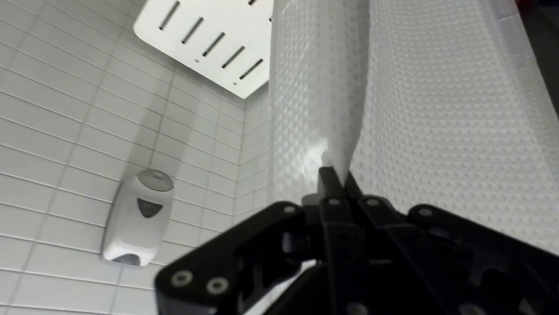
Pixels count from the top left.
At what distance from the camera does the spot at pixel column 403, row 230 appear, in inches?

About 4.0 inches.

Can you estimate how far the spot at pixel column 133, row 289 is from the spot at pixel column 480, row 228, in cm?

I get 57.1 centimeters.

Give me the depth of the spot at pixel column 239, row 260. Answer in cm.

Its depth is about 9.5 centimeters.

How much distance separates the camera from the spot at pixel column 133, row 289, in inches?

Close to 21.4 inches.

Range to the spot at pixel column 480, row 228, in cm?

11.1 centimeters or so.

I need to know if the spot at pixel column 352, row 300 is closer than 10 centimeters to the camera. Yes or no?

Yes

